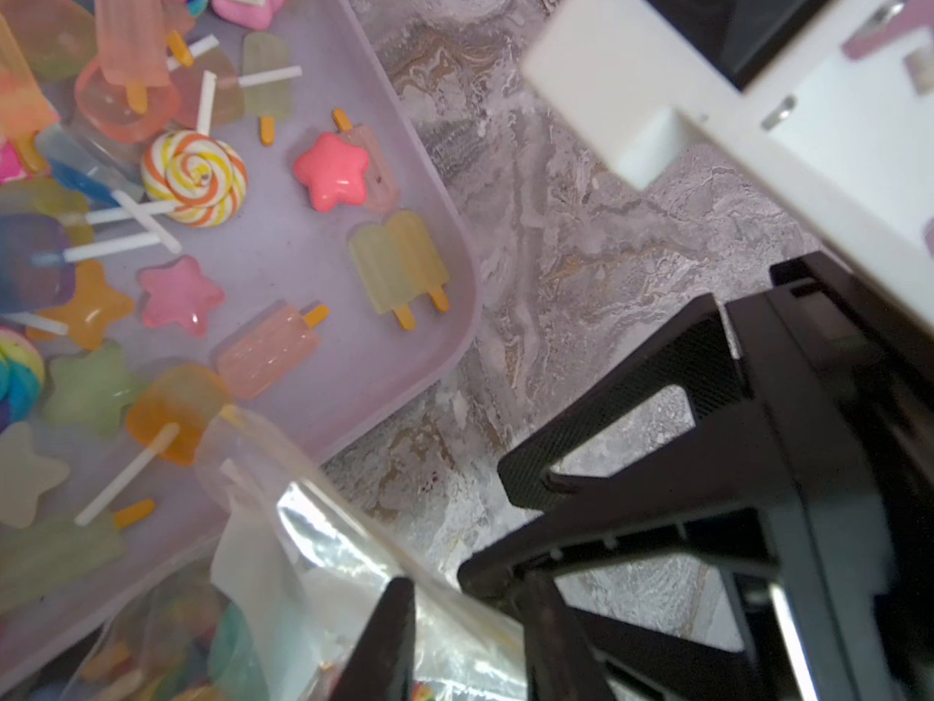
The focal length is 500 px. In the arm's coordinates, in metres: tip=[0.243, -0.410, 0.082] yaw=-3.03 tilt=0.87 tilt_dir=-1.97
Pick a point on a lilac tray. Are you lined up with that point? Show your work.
Lilac tray: at (272, 256)
Spot straight below the gripper: (360, 545)
Gap right in the picture ≈ -0.032 m
Gap up in the picture ≈ 0.081 m
Picture right, in the arm's axes = (cos(yaw), sin(yaw)) = (cos(-3.03), sin(-3.03)) = (-0.994, -0.111)
Picture up, in the arm's axes = (-sin(yaw), cos(yaw)) = (0.111, -0.994)
Move = gap right × picture right + gap up × picture up = -0.032 × (-0.994, -0.111) + 0.081 × (0.111, -0.994) = (0.041, -0.077) m
New position = tip + move = (0.243, -0.410) + (0.041, -0.077) = (0.284, -0.487) m
Length of the move = √(0.041² + (-0.077)²) = 0.087 m
Lined up (within 0.02 m)? 0.087 ≥ 0.02, so no
